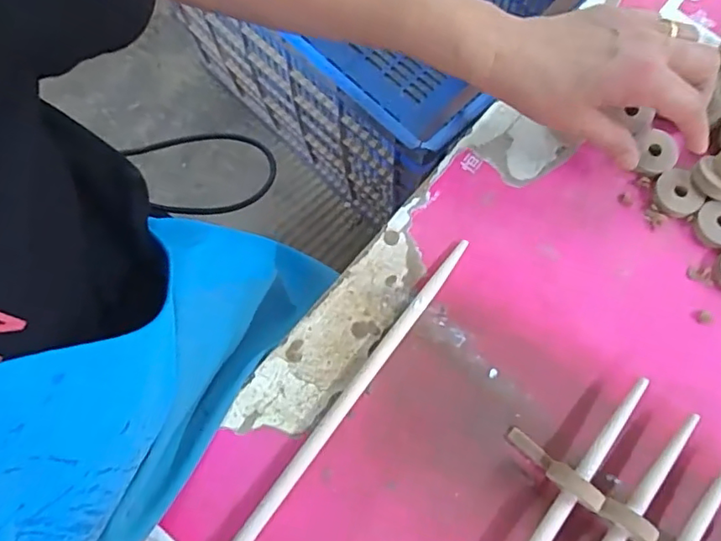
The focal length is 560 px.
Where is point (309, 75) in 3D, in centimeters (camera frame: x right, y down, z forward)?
(-7.2, -27.6, 80.0)

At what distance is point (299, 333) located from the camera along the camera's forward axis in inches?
15.09

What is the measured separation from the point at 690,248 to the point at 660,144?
7.9cm

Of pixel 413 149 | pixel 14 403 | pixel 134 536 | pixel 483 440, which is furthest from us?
pixel 413 149

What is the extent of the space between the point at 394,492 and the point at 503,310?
140 mm

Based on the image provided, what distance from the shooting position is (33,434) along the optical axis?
0.703 ft

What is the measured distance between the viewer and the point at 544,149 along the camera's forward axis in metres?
0.415

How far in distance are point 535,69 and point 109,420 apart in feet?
0.960

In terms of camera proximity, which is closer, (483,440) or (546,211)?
(483,440)

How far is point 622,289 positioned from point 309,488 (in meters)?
0.251

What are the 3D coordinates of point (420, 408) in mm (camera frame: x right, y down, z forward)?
(40, 91, 368)

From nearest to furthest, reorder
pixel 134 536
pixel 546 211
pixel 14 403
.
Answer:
1. pixel 14 403
2. pixel 134 536
3. pixel 546 211

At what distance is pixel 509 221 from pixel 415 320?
0.101m

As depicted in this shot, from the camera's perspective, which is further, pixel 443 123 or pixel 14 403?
pixel 443 123

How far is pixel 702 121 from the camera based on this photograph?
1.138 feet

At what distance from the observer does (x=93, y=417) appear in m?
0.241

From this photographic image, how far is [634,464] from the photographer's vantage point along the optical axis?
1.152ft

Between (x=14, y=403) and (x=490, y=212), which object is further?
(x=490, y=212)

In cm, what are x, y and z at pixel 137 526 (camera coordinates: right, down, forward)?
(-12.6, 14.5, 32.2)

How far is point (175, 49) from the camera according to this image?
4.049 ft

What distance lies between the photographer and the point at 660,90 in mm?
327

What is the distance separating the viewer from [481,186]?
409 millimetres

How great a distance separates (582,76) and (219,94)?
989 millimetres
